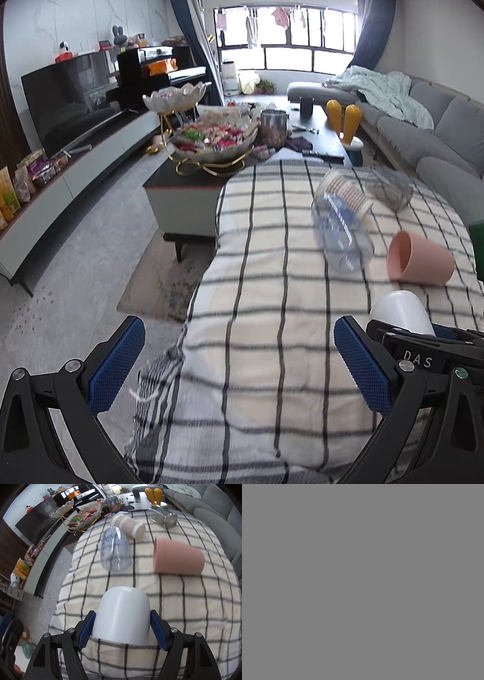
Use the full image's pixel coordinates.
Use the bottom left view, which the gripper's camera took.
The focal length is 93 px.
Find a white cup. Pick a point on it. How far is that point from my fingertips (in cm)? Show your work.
Where the fingertips would meet: at (123, 613), depth ~ 12.9 cm
White cup: at (123, 615), depth ~ 8.4 cm
Forward = object depth - fingertip depth = 8.4 - 12.9 = -4.5 cm
Right of the fingertips ~ 0.0 cm
Down from the fingertips ~ -1.1 cm
Straight-line distance = sqrt(forward**2 + right**2 + down**2) = sqrt((-4.5)**2 + 0.0**2 + (-1.1)**2) = 4.6 cm
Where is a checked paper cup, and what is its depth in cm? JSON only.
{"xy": [128, 524], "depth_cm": 21.4}
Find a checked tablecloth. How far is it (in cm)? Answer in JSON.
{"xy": [189, 604], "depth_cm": 15.2}
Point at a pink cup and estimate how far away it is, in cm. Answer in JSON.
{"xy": [177, 559], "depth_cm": 13.7}
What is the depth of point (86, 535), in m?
0.342
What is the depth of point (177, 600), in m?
0.162
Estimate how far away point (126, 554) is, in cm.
18.4
